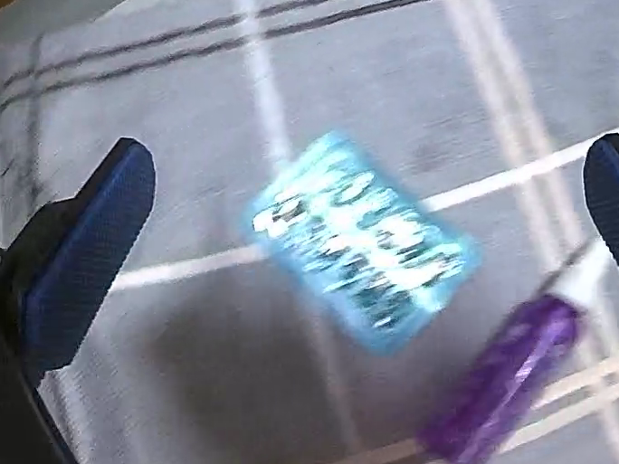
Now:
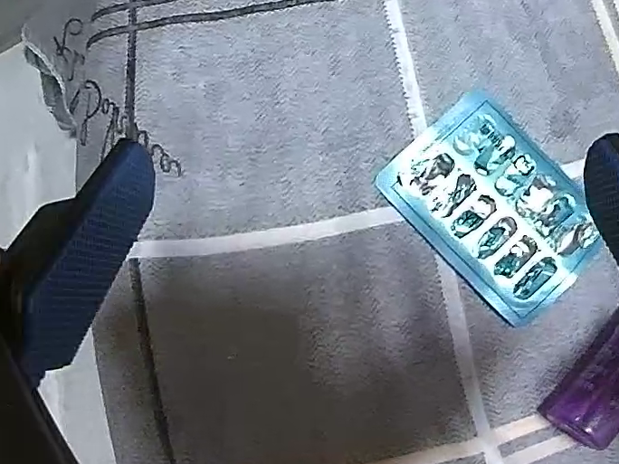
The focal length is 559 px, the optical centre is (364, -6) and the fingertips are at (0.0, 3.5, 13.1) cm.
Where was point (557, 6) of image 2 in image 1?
[423, 39]
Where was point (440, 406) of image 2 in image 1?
[311, 429]
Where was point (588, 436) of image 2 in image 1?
[464, 461]
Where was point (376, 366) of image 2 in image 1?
[248, 391]
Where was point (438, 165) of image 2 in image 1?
[297, 204]
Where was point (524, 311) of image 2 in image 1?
[386, 341]
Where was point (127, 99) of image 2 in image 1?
[29, 158]
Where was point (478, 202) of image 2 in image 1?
[336, 238]
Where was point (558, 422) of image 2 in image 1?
[433, 447]
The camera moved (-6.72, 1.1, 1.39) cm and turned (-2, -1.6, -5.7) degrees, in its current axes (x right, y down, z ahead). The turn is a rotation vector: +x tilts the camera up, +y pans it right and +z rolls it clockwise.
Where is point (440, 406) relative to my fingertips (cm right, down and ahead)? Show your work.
In image 1: (311, 429)
Lens distortion: too large to triangulate
Estimated depth ≈ 18.2 cm
Right of the camera ≈ 3.1 cm
Down from the camera ≈ 17.0 cm
Offset = (right, down, depth) − fingertips = (3.1, 17.0, 18.2) − (0.0, 3.5, 13.1) = (3.1, 13.5, 5.1) cm
Would the fingertips close on that exact spot? no
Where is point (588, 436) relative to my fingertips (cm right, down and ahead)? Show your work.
In image 1: (464, 461)
Lens distortion: too large to triangulate
Estimated depth ≈ 16.2 cm
Right of the camera ≈ 9.3 cm
Down from the camera ≈ 18.3 cm
Offset = (right, down, depth) − fingertips = (9.3, 18.3, 16.2) − (0.0, 3.5, 13.1) = (9.3, 14.8, 3.1) cm
Would the fingertips close on that exact spot? no
